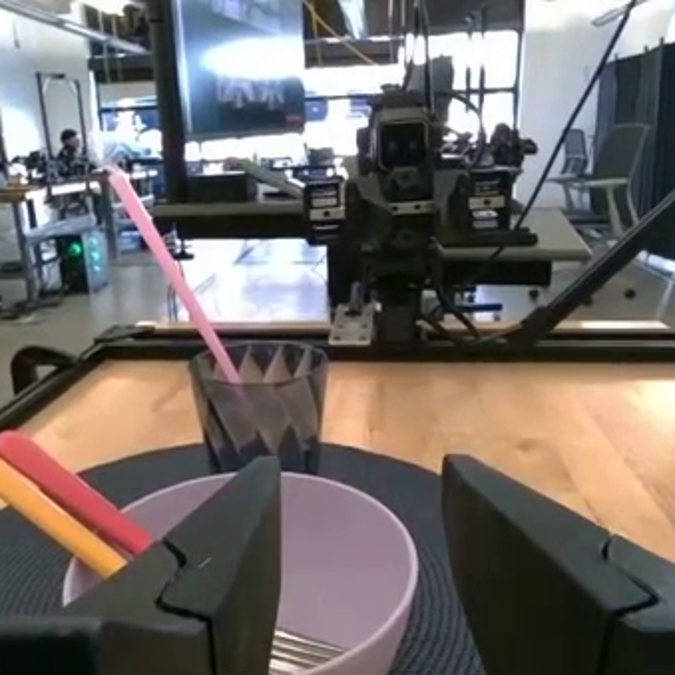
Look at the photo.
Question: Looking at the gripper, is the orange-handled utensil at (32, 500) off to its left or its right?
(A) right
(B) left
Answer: B

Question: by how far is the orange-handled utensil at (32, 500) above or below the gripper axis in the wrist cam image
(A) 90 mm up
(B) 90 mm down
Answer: B

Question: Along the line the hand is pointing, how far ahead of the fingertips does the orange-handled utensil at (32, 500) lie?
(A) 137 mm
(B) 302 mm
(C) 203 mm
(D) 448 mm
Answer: A

